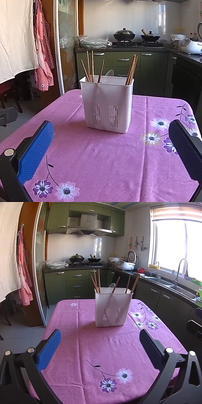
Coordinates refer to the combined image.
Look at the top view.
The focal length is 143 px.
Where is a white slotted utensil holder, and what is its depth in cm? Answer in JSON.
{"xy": [107, 103], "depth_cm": 38.3}
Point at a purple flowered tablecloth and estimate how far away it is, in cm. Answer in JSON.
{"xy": [110, 162], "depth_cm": 30.6}
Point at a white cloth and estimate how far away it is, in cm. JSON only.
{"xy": [0, 23], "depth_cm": 78.5}
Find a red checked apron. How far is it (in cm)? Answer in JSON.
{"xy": [43, 42], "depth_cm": 127.1}
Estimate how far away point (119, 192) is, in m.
0.225
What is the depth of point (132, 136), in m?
0.397
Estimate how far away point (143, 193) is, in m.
0.217
